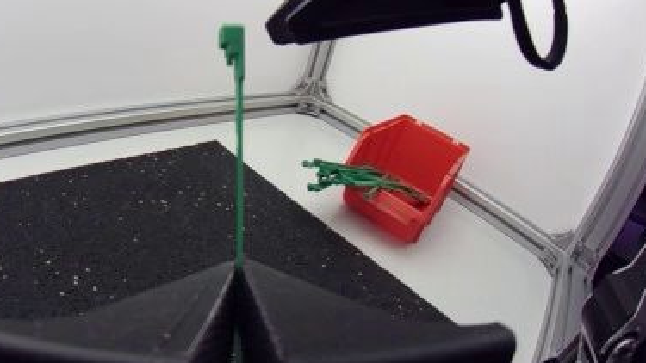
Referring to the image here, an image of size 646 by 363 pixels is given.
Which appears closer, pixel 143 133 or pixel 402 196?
pixel 143 133

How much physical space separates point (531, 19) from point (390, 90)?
35.8 centimetres

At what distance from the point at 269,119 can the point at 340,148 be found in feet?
0.55

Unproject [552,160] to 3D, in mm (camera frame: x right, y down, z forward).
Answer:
(457, -34, 676)

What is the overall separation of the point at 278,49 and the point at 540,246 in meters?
0.69

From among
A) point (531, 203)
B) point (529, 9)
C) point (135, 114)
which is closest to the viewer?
point (135, 114)

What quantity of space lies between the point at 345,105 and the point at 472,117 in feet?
1.04

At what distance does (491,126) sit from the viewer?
0.74 m

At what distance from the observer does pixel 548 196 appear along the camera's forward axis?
0.69 m

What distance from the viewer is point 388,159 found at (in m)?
0.72

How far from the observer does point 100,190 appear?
0.42 metres

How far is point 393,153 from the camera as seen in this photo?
2.382 feet

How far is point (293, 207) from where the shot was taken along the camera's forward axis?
54.3cm

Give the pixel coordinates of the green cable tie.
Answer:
(238,141)

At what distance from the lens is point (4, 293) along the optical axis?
250mm

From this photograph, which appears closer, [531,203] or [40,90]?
[40,90]

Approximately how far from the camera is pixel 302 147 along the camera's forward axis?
764 millimetres

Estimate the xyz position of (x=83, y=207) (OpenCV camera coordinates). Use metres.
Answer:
(-0.272, 0.033, 0.388)
